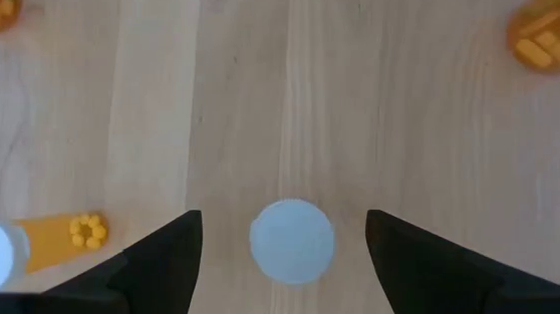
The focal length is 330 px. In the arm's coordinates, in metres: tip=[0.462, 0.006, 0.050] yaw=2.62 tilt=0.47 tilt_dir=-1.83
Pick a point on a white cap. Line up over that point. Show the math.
White cap: at (292, 242)
Spot straight below the gripper: (286, 225)
Error right in the image ≈ 0.001 m
Error up in the image ≈ -0.004 m
Image right, in the arm's axes = (cos(yaw), sin(yaw)) = (cos(2.62), sin(2.62)) = (-0.867, 0.498)
Image up, in the arm's axes = (-sin(yaw), cos(yaw)) = (-0.498, -0.867)
Move = error right * image right + error up * image up = 0.001 * (-0.867, 0.498) + (-0.004) * (-0.498, -0.867) = (0.001, 0.004) m
Target = tip + move = (0.462, 0.006) + (0.001, 0.004) = (0.463, 0.010) m
Length of the move = sqrt(0.001^2 + 0.004^2) = 0.004 m
Lined up before the move (within 0.02 m)? 0.004 < 0.02, so yes
